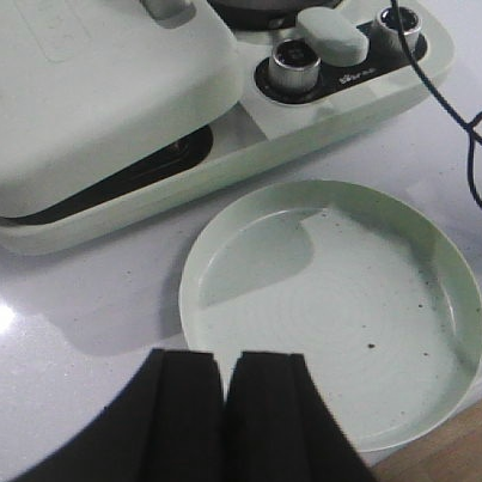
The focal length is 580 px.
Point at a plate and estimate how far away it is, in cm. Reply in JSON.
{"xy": [331, 272], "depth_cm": 38.5}
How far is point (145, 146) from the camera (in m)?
0.322
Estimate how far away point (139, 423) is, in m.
0.087
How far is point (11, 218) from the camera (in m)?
0.330
